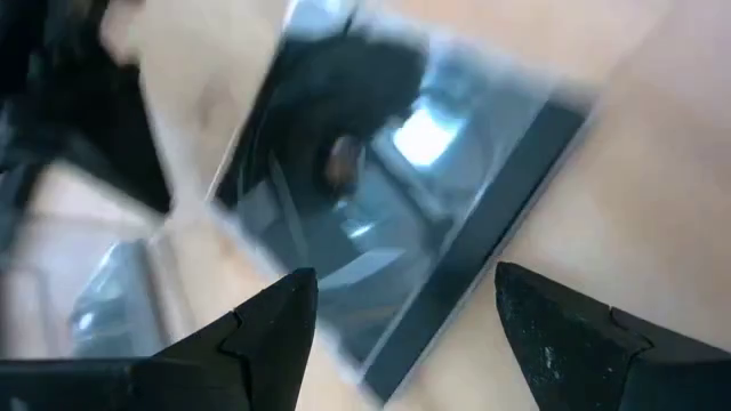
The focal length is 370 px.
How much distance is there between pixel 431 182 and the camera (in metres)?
0.129

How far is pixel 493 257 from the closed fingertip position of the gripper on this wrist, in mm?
30

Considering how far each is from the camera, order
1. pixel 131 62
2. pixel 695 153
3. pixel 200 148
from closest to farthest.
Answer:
1. pixel 695 153
2. pixel 131 62
3. pixel 200 148

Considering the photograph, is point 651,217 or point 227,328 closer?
point 227,328

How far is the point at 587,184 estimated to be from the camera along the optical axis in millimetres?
103

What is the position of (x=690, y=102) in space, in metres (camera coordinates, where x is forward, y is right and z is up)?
(0.091, 0.080, 0.027)

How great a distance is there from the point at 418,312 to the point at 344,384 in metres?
0.049

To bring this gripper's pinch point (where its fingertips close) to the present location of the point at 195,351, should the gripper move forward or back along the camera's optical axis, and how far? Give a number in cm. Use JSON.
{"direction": "back", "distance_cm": 5.0}

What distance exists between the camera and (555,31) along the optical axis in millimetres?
110

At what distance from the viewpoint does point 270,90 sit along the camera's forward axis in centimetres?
18.3

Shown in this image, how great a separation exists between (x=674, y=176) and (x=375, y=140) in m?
0.093

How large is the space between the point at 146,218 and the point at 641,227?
0.286 m

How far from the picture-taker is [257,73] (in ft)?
0.638

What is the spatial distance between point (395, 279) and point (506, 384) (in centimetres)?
4.9

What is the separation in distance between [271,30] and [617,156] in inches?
6.61

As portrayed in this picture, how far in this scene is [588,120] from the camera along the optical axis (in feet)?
0.339

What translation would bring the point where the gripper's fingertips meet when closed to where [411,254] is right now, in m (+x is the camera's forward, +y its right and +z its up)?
(0.023, 0.005, 0.003)

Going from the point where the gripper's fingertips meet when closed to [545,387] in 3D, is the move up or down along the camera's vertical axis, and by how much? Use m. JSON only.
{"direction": "down", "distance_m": 0.021}

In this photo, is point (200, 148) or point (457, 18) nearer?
point (457, 18)

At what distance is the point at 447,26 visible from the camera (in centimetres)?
13.1

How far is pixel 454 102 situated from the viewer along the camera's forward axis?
0.126 metres

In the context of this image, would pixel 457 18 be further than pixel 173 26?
No

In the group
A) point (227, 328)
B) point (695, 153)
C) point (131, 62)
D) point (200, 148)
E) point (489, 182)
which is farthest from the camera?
point (200, 148)

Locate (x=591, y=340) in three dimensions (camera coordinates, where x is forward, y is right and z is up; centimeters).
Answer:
(6.7, 4.1, -2.4)

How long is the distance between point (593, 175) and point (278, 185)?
0.128 metres

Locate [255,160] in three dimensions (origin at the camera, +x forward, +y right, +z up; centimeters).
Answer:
(18.7, -5.7, 2.5)

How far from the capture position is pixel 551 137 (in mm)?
108
